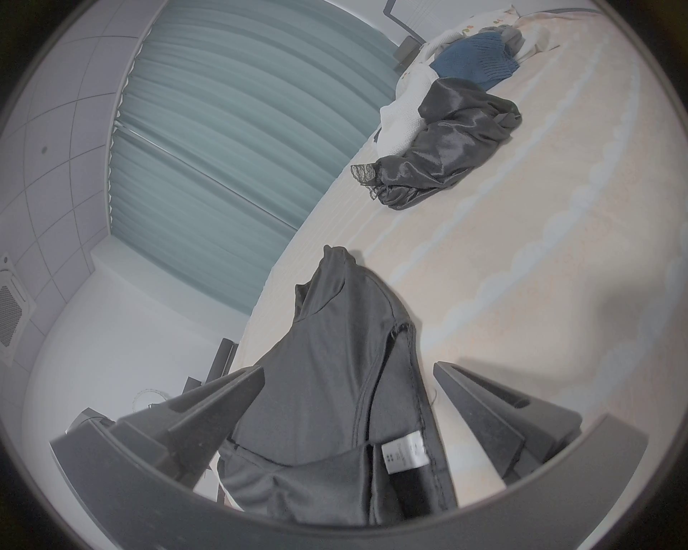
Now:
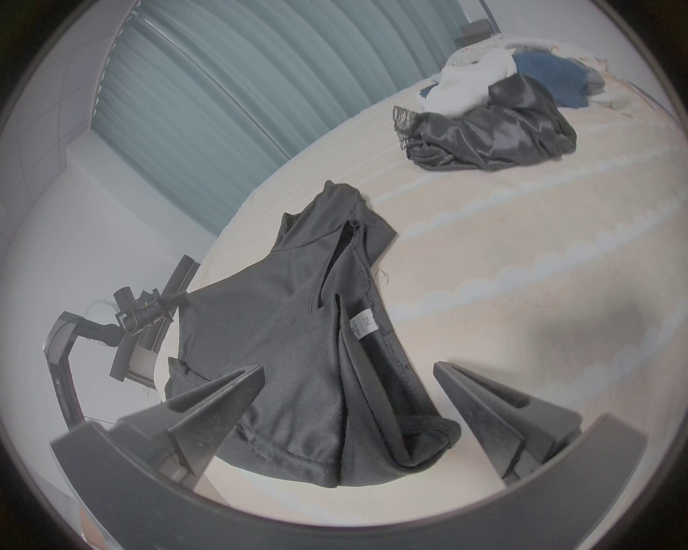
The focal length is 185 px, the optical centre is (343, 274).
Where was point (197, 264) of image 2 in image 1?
[236, 345]
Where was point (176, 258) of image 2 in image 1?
[216, 343]
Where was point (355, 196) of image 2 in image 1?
[344, 256]
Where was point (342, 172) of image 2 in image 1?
[336, 233]
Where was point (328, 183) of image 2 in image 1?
[326, 248]
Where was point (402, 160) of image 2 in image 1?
[379, 207]
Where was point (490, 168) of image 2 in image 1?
[449, 185]
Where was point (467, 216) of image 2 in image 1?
[439, 242]
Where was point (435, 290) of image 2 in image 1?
[423, 326]
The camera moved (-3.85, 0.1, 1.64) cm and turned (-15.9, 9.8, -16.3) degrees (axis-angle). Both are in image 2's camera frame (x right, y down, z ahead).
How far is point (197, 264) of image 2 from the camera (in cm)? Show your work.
In image 1: (236, 345)
Lens distortion: too large to triangulate
Estimated depth ≈ 189.4 cm
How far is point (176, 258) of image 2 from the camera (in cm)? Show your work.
In image 1: (216, 343)
Lens distortion: too large to triangulate
Estimated depth ≈ 175.5 cm
